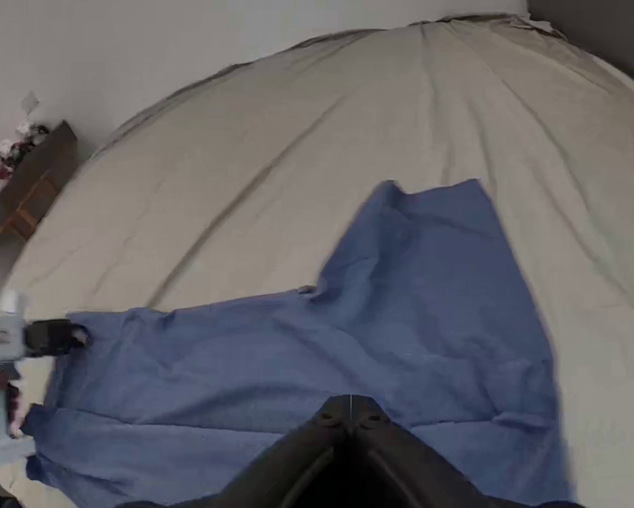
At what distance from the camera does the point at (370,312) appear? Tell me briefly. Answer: Along the camera's viewing axis, the point at (370,312) is 0.271 meters out.
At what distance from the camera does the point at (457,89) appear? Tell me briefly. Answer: Along the camera's viewing axis, the point at (457,89) is 0.491 meters out.
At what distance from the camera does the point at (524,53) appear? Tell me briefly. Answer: Along the camera's viewing axis, the point at (524,53) is 0.548 meters out.
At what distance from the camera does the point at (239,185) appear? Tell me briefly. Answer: Along the camera's viewing axis, the point at (239,185) is 0.486 meters out.
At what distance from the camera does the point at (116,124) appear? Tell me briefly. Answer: Along the camera's viewing axis, the point at (116,124) is 1.373 meters out.
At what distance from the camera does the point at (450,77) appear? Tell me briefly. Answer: Along the camera's viewing axis, the point at (450,77) is 0.530 meters out.
